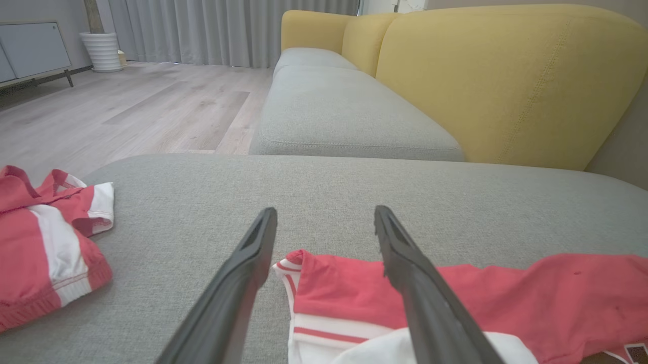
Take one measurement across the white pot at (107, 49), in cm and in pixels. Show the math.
Physical size ≈ 28.2 cm
Endpoints: (89, 53), (117, 48)
Size in pixels = √((117 - 89)² + (53 - 48)²) = 28 px
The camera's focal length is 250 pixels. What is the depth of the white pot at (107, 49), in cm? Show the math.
Distance = focal length · physical size / size in pixels = 250 · 28.2 / 28 = 251.8 cm
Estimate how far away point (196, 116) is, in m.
1.62
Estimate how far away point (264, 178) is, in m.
0.35
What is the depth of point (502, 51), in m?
0.59
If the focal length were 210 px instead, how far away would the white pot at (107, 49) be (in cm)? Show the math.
Distance = focal length · physical size / size in pixels = 210 · 28.2 / 28 = 211.5 cm
